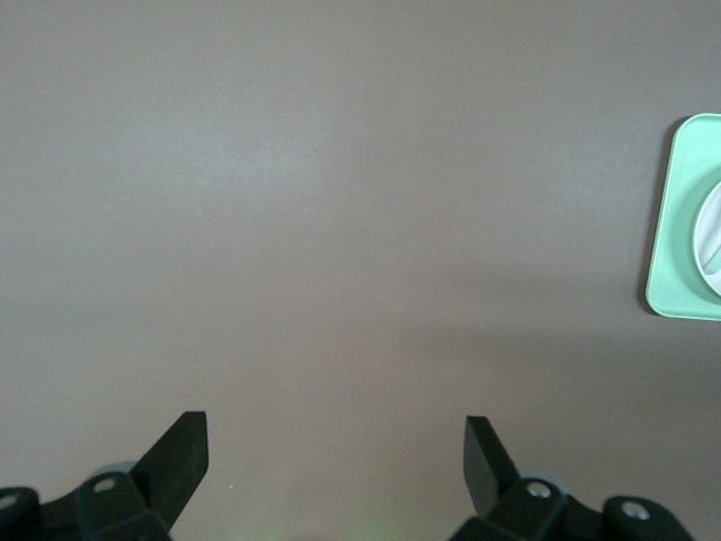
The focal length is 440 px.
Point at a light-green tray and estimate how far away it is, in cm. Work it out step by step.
Pixel: (677, 292)
Edge pixels: (683, 123), (683, 317)
Span in the image = 317 - 123 = 194 px
True span ≈ 25.6 cm
Depth = focal length * true span / span in the image = 440 * 25.6 / 194 = 58.1 cm
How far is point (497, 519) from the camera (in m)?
0.092
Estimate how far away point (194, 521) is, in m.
0.668
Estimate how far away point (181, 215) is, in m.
0.601
